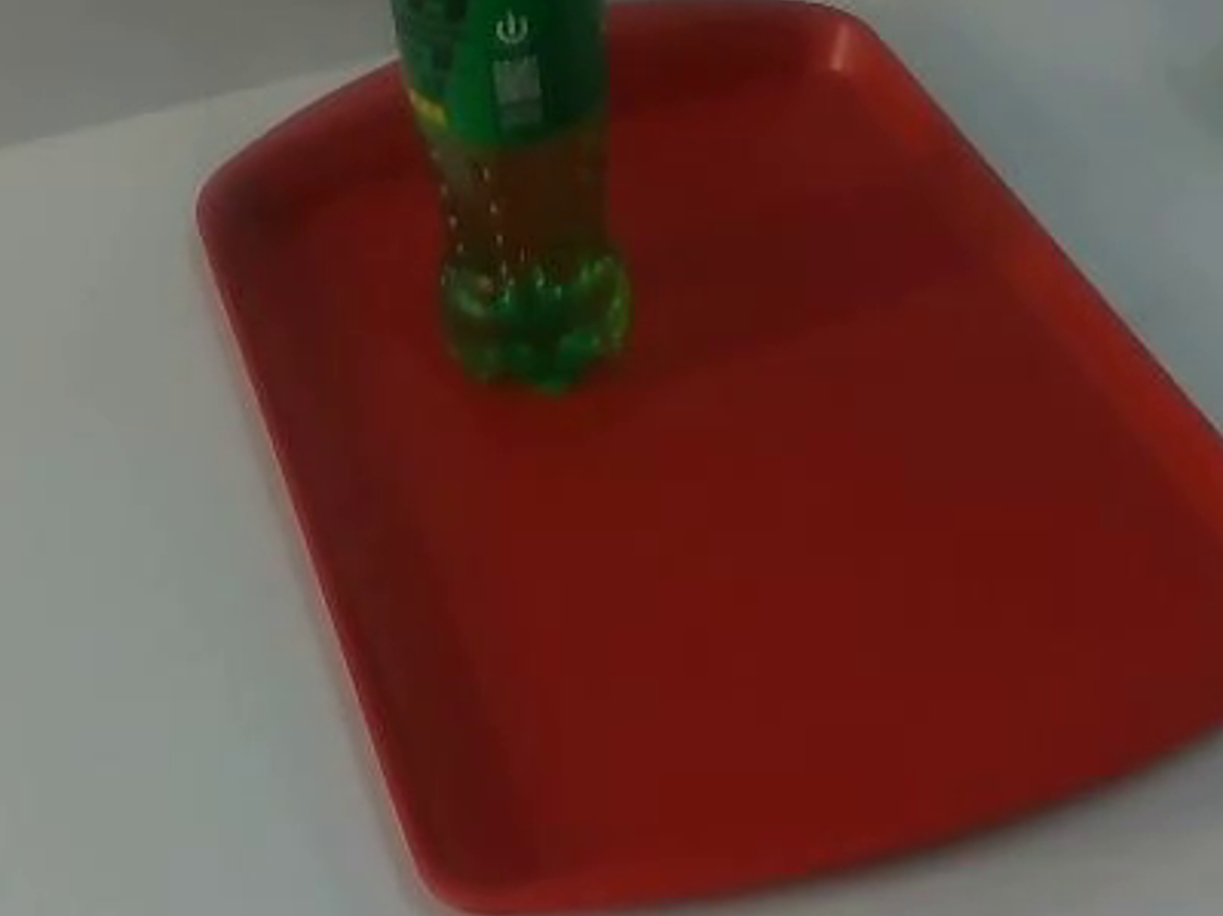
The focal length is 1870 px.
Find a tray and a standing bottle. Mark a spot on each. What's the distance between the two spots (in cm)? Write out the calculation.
Tray: at (911, 681), depth ≈ 50.8 cm
Standing bottle: at (519, 157), depth ≈ 52.7 cm
Gap across the image ≈ 18.1 cm
Depth gap = 52.7 − 50.8 = 1.9 cm
Straight-line distance = √(gap across the image² + depth gap²) = √(18.1² + 1.9²) = 18.2 cm
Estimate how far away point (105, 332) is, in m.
0.643
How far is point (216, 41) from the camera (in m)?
0.711
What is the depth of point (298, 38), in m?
0.720
